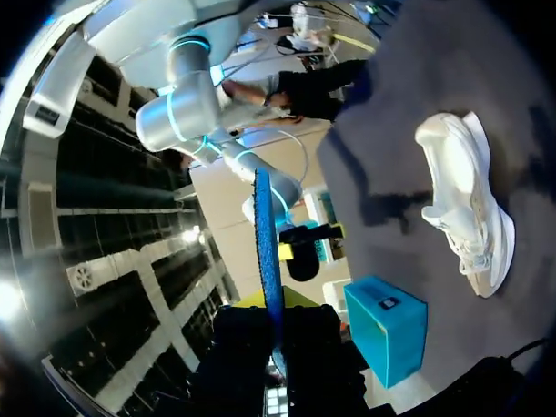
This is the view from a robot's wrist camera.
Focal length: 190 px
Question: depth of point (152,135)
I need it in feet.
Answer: Point (152,135) sits about 1.0 feet away.

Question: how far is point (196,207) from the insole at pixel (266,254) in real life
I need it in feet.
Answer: About 22.5 feet, straight-line.

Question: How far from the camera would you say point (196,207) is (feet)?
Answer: 20.7 feet from the camera.

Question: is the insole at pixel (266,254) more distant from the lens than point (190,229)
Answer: no

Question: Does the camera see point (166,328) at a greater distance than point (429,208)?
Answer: yes

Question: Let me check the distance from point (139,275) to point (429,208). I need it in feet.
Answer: It's about 16.3 feet.

